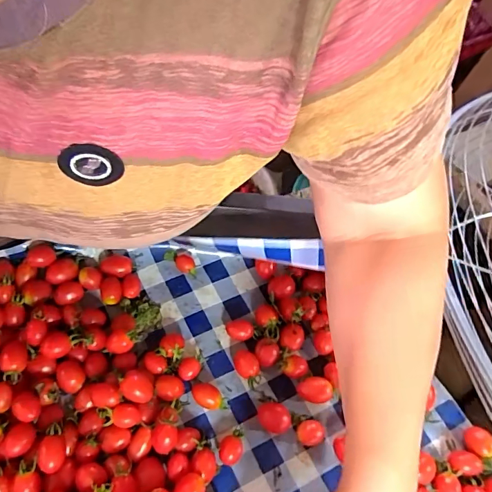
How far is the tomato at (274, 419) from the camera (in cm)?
41.0
